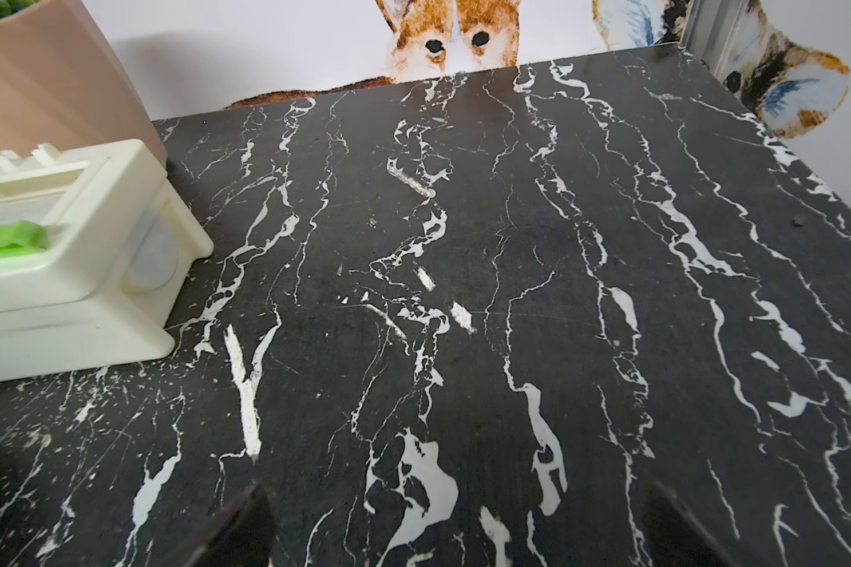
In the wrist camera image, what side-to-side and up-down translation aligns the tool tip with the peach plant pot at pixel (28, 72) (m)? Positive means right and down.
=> (-0.257, -0.092)
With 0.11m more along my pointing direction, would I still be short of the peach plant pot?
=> yes
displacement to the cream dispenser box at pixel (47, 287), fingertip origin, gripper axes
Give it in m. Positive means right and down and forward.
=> (-0.177, -0.014, +0.082)
